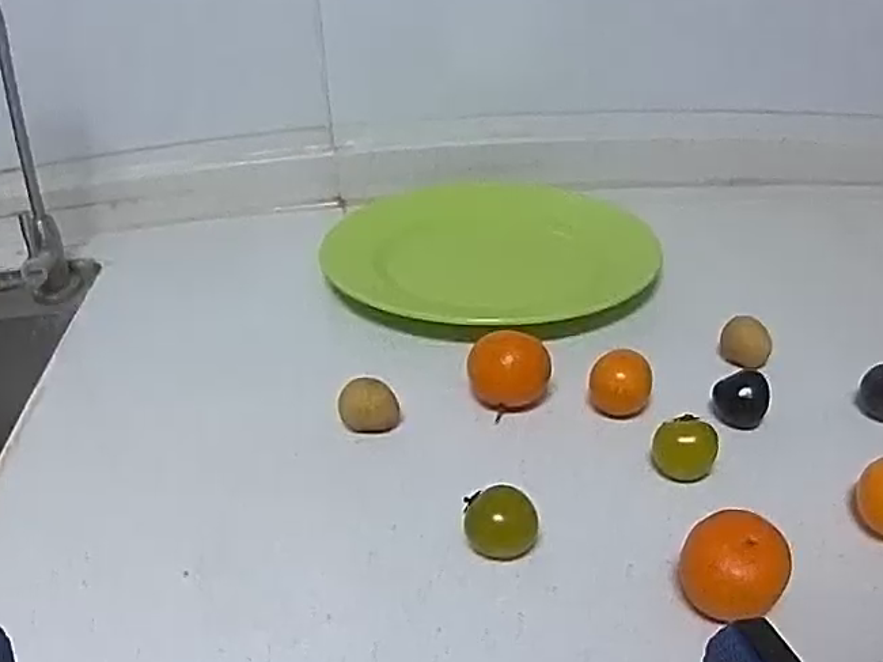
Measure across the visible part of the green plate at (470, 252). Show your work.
Real span ≈ 21.6 cm
Edges: (319, 256), (660, 256)
Span in pixels = 660 - 319 = 341 px
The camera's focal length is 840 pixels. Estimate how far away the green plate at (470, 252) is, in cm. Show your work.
Distance = focal length × real span / span in pixels = 840 × 21.6 / 341 = 53.2 cm
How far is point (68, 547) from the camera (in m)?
0.34
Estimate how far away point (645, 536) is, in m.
0.32
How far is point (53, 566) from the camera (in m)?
0.33
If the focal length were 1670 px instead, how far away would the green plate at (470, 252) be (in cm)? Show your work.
Distance = focal length × real span / span in pixels = 1670 × 21.6 / 341 = 105.8 cm
